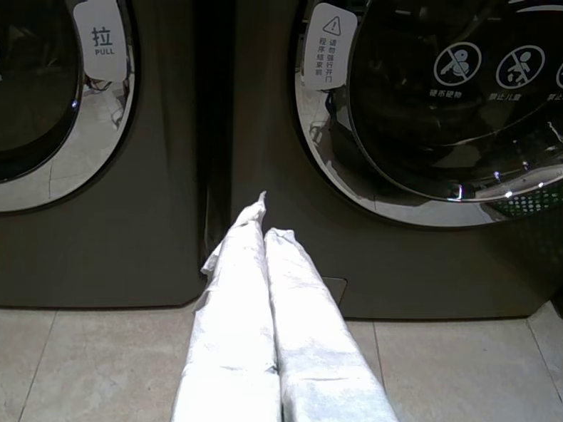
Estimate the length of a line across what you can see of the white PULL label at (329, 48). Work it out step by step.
Actual span ≈ 5.3 cm
Opposite edges: (305, 43), (348, 52)
Span in the image = √((348 - 305)² + (52 - 43)²) = 44 px
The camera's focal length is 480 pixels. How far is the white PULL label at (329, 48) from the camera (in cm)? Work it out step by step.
Distance from the camera = focal length · actual span / span in the image = 480 · 5.3 / 44 = 57.8 cm
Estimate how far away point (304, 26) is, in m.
0.543
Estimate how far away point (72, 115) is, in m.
0.638
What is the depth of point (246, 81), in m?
0.615
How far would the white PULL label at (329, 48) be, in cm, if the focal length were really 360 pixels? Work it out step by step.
Distance from the camera = focal length · actual span / span in the image = 360 · 5.3 / 44 = 43.4 cm
